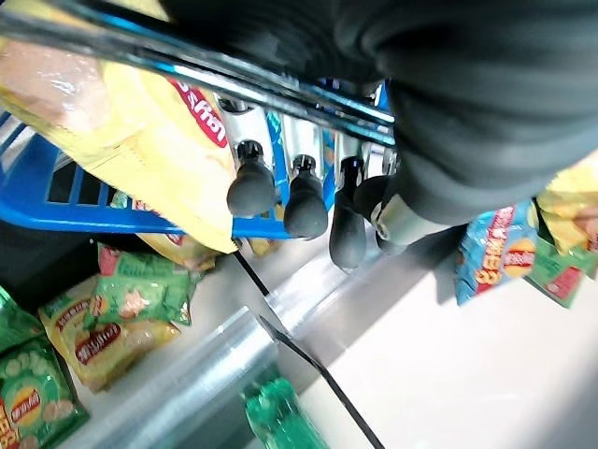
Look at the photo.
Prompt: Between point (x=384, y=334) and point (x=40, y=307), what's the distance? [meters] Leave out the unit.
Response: 0.559

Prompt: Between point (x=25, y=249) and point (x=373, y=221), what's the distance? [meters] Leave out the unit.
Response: 0.566

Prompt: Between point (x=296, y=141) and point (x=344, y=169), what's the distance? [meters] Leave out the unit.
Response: 0.024

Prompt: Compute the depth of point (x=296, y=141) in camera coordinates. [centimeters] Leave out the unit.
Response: 12.6

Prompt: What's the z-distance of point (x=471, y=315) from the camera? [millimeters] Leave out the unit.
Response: 495

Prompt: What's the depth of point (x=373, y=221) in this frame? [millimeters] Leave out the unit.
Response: 109

